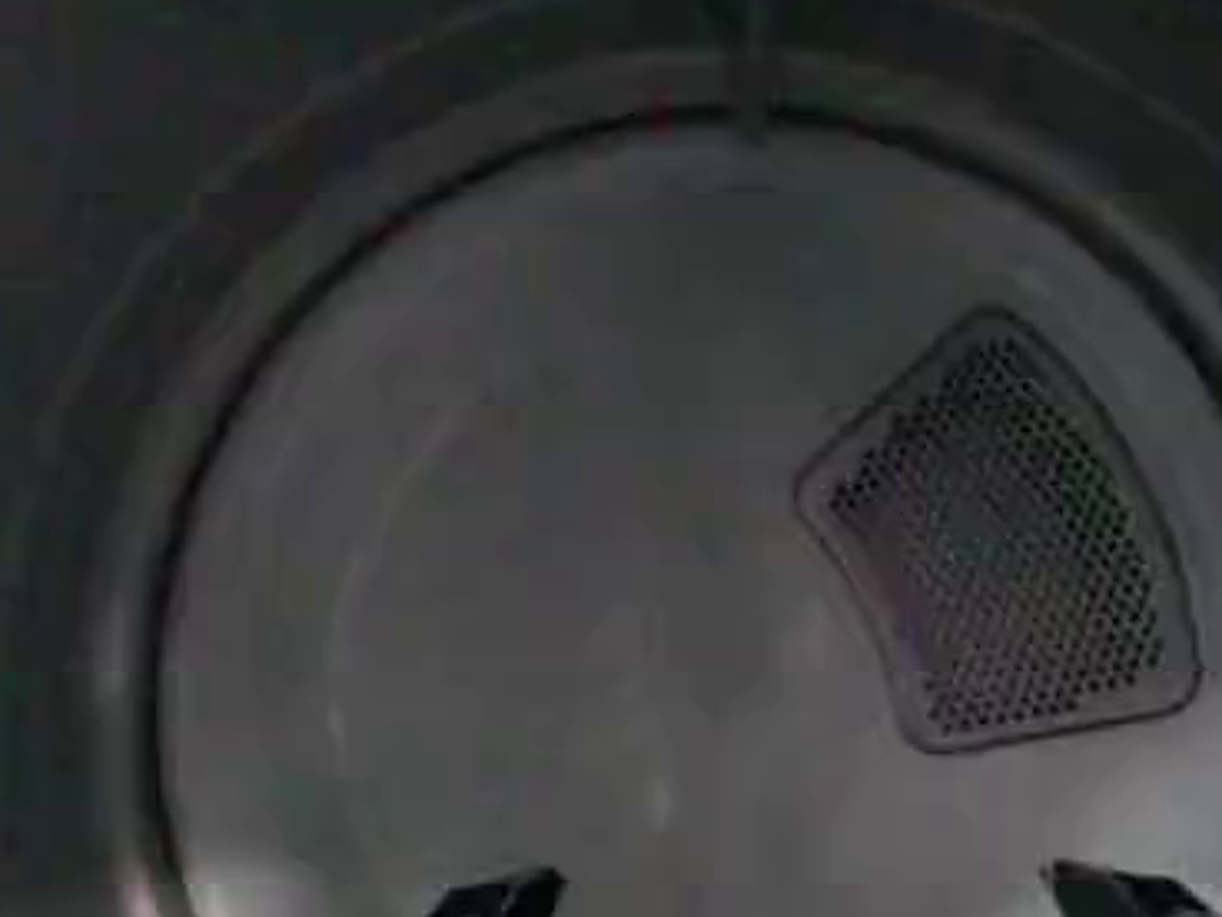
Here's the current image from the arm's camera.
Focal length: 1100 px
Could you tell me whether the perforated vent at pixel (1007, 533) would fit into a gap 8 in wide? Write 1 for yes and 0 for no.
1

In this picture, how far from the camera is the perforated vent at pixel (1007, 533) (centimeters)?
53.3

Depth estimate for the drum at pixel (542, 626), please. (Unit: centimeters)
54.5

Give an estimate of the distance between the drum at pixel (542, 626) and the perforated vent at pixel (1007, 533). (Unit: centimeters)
23.3

